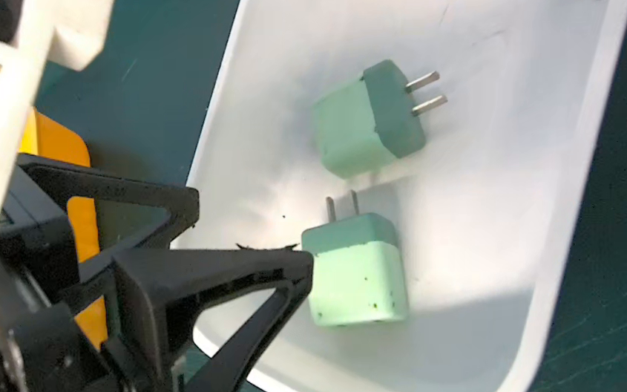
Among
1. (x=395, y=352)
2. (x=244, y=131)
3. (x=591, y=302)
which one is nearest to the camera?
(x=591, y=302)

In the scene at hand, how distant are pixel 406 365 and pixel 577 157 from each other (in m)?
0.113

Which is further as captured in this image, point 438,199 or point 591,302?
point 438,199

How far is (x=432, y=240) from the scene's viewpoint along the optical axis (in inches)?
10.41

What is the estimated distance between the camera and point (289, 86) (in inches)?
12.06

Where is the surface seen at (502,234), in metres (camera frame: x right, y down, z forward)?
(0.079, 0.017, 0.251)

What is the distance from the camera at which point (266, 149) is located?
0.975 ft

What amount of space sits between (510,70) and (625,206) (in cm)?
7.6

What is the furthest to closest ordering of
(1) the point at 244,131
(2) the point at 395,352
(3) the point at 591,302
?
(1) the point at 244,131 → (2) the point at 395,352 → (3) the point at 591,302

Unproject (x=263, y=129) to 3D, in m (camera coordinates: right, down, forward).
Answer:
(-0.032, -0.036, 0.294)

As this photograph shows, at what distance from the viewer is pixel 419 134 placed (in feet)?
0.886

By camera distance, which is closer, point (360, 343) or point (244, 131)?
point (360, 343)

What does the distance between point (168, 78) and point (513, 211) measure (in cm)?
25.7

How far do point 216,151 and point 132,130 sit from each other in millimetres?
155

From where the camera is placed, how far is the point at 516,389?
17.4cm

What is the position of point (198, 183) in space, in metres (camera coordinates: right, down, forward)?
(-0.062, -0.007, 0.260)

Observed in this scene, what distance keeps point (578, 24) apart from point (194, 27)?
0.244 metres

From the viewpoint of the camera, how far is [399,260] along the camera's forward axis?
26.0cm

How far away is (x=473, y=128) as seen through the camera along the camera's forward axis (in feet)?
0.889

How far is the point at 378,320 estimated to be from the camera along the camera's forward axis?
24.3 cm

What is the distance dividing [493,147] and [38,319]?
0.221 metres

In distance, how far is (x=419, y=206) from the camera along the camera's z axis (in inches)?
10.70
